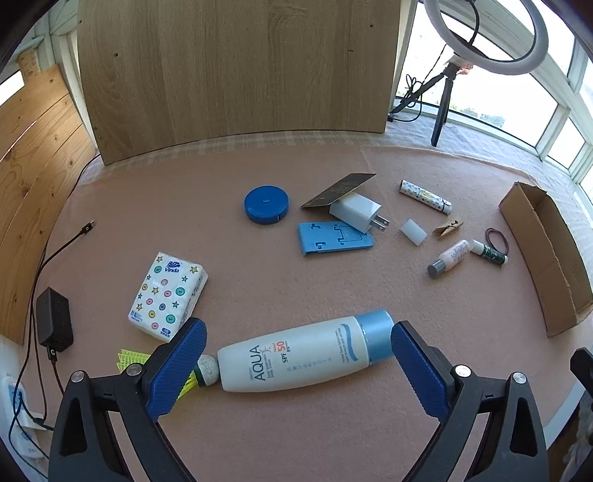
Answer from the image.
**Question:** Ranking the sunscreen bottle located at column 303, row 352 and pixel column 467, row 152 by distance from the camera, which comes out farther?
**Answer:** pixel column 467, row 152

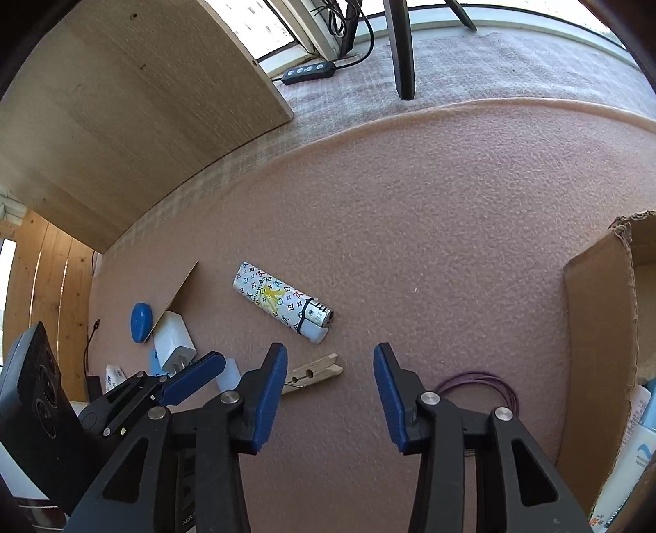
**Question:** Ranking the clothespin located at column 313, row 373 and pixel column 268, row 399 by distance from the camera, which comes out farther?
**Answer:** the clothespin located at column 313, row 373

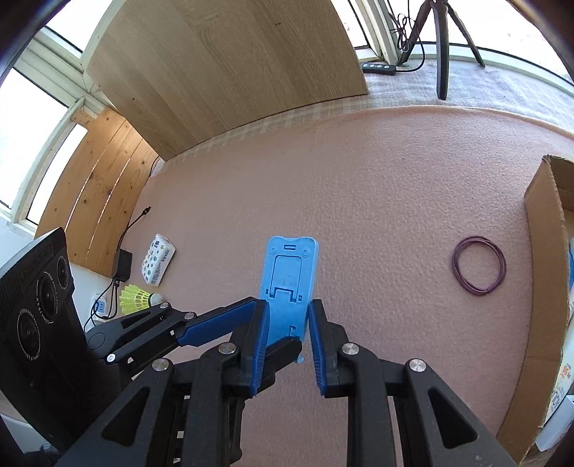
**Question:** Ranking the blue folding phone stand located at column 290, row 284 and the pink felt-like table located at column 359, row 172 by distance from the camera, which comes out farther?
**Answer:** the pink felt-like table

